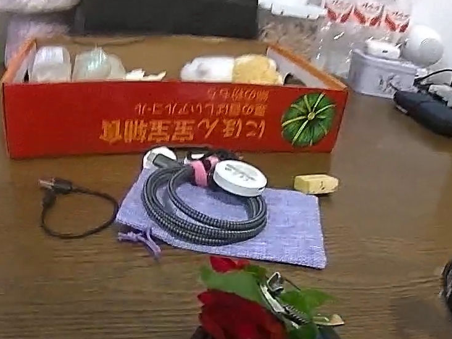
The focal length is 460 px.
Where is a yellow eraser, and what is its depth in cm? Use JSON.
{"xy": [316, 183], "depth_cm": 37.6}
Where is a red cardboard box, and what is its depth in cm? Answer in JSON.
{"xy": [172, 126], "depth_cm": 39.8}
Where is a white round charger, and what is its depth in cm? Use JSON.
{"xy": [240, 177], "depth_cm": 33.9}
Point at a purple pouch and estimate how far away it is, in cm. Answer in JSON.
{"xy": [295, 230], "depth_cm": 32.5}
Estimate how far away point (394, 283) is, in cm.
30.0
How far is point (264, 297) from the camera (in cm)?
14.0
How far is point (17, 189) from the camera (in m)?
0.323
